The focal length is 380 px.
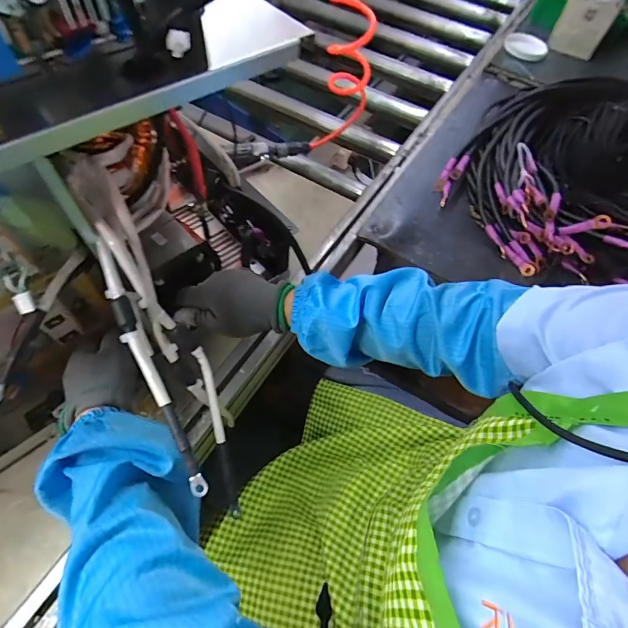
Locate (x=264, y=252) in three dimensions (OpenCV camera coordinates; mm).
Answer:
(-70, -88, 545)

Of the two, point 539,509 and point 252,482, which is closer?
point 539,509

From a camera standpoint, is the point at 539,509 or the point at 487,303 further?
the point at 487,303

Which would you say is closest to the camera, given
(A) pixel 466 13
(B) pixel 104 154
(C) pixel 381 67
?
(B) pixel 104 154

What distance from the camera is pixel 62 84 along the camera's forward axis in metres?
0.259

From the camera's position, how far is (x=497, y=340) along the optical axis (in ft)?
1.143

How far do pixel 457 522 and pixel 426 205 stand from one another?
1.754 feet

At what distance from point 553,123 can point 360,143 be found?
0.347m

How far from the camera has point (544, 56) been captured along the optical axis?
884mm

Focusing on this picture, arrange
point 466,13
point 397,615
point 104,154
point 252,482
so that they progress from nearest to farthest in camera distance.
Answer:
point 397,615
point 104,154
point 252,482
point 466,13

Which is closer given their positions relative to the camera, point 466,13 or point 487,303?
point 487,303

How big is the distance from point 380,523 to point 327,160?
0.984 meters

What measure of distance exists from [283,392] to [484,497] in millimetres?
874

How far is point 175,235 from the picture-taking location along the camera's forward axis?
46.3 cm

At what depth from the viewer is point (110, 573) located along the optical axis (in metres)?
0.247

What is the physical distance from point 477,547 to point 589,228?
1.722 ft

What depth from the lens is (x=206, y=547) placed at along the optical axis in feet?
1.788

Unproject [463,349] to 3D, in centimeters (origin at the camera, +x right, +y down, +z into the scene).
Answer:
(14.7, 3.5, 37.3)

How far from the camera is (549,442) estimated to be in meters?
0.250

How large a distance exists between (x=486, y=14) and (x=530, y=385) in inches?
48.41

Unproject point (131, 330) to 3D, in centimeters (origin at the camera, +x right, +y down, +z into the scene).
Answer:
(-14.5, 1.3, 30.3)

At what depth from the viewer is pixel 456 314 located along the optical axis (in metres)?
0.380

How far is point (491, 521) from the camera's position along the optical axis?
0.806 feet
